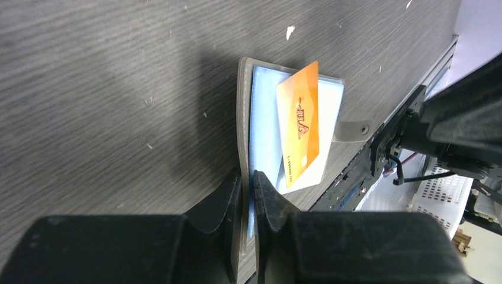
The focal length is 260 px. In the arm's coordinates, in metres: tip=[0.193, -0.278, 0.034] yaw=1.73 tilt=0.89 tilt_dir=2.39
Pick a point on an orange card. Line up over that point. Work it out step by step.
Orange card: pixel (297, 90)
Going straight down, the gripper lands at: (245, 174)
Offset right in the picture ≈ 0.058 m
Offset up in the picture ≈ 0.041 m
Picture right, in the arm's axes = (cos(yaw), sin(yaw)) = (cos(1.73), sin(1.73)) = (-0.159, 0.987)
Picture up, in the arm's axes = (-sin(yaw), cos(yaw)) = (-0.987, -0.159)
Move = offset right × picture right + offset up × picture up = 0.058 × (-0.159, 0.987) + 0.041 × (-0.987, -0.159) = (-0.050, 0.051) m
Goal = tip + move = (0.193, -0.278) + (-0.050, 0.051) = (0.143, -0.227) m
Length of the move = √((-0.050)² + 0.051²) = 0.071 m
Lined up already (within 0.02 m)? 0.071 ≥ 0.02, so no
